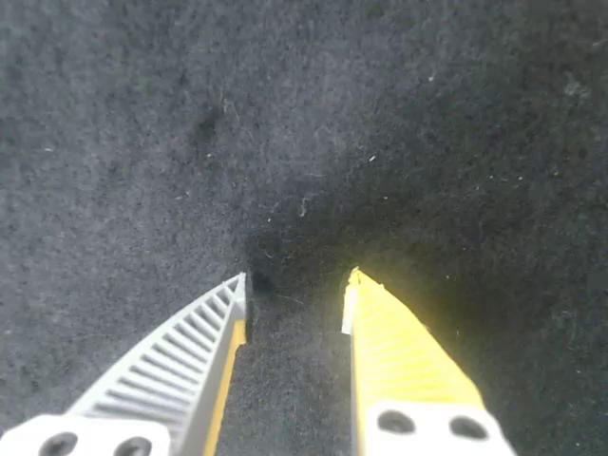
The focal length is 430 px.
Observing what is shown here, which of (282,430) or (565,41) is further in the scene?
(282,430)

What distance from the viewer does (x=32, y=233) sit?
0.121 metres

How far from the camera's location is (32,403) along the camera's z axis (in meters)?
0.140

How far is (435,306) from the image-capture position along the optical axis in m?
0.127

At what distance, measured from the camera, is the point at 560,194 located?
116 millimetres

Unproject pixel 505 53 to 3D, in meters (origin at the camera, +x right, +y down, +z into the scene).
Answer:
(0.052, -0.041, 0.105)

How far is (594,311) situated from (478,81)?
77mm

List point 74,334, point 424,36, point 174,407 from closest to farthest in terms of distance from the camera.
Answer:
point 174,407
point 424,36
point 74,334

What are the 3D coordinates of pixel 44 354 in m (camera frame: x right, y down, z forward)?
(-0.077, 0.041, 0.134)

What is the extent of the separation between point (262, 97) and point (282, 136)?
0.011 metres

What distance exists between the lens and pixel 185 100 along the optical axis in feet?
0.358

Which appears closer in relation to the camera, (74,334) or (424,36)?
(424,36)

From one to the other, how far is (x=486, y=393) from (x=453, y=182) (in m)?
0.070

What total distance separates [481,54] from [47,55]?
10.6cm

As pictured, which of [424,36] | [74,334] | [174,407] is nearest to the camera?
[174,407]

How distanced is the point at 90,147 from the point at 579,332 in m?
0.148

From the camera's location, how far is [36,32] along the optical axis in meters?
0.105

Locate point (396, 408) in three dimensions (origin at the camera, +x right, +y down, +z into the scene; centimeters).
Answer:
(1.7, 3.1, 7.2)

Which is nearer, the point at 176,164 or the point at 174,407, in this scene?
the point at 174,407

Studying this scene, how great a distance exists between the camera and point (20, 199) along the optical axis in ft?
0.388

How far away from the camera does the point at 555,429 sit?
0.140 metres

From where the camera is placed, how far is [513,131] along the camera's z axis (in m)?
0.111
